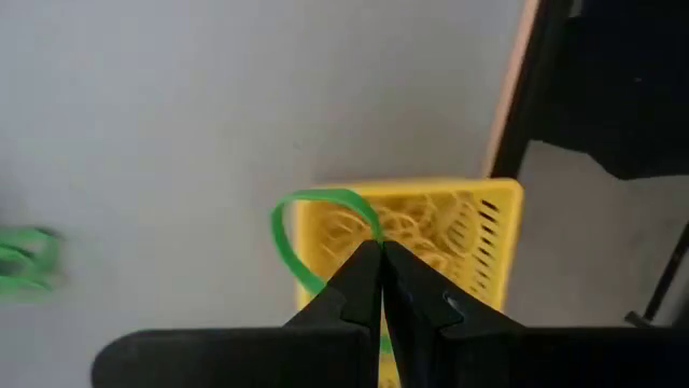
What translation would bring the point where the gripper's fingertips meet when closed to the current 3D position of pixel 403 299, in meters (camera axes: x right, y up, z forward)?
(0.002, -0.003, -0.034)

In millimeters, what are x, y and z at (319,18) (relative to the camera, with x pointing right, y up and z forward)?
(-15, 94, 182)

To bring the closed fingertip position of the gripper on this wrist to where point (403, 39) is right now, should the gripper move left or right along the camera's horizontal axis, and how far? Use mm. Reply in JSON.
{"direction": "right", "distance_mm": 21}

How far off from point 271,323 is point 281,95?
15.2cm

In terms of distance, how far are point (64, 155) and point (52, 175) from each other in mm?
13

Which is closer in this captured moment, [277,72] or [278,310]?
[277,72]

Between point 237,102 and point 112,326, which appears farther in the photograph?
point 112,326

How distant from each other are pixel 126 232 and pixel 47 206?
40 millimetres

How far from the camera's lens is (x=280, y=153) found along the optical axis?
0.202 meters

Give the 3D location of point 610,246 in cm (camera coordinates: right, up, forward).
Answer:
(21.8, -4.1, 28.6)

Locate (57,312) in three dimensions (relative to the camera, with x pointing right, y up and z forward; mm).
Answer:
(-173, -69, 206)

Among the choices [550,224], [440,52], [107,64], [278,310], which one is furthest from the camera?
[550,224]

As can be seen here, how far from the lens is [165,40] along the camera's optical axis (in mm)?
171

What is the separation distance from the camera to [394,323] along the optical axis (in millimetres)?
84

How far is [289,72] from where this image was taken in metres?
0.188

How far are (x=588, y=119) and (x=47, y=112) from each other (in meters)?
0.324

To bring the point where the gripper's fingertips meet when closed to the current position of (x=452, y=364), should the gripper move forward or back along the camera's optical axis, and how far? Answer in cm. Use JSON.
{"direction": "back", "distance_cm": 5.9}

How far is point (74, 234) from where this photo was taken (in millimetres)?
193

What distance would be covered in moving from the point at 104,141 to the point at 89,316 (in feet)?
0.363

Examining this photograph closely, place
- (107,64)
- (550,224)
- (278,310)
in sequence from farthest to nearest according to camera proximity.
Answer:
1. (550,224)
2. (278,310)
3. (107,64)

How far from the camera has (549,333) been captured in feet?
0.115

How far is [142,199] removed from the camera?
19.5 cm

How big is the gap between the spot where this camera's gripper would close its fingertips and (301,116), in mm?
115

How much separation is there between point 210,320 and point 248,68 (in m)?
0.161

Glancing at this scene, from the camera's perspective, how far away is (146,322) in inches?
8.66

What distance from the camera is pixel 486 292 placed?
19.8cm
